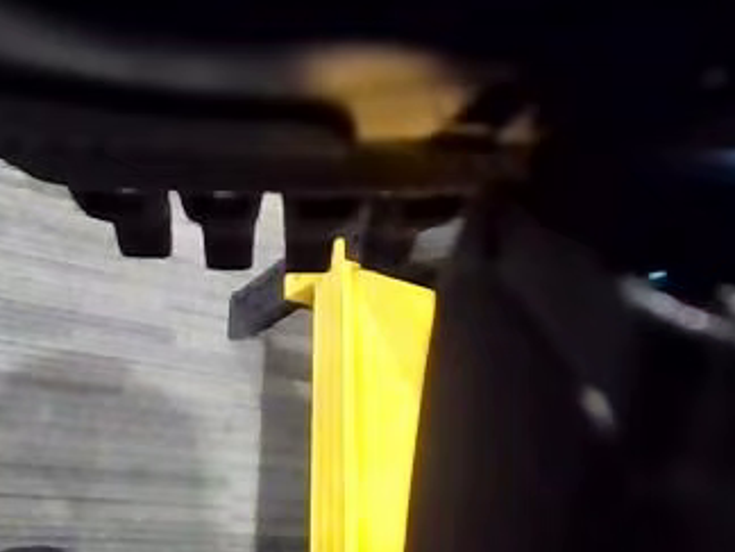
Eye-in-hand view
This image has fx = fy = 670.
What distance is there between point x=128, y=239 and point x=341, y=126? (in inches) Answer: 4 inches
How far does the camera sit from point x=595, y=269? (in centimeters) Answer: 6 centimeters
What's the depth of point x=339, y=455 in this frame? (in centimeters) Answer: 50 centimeters
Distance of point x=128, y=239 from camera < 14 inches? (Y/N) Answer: Y
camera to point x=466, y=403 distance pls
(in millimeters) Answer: 60 millimeters
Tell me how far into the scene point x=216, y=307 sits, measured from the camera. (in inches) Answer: 28 inches
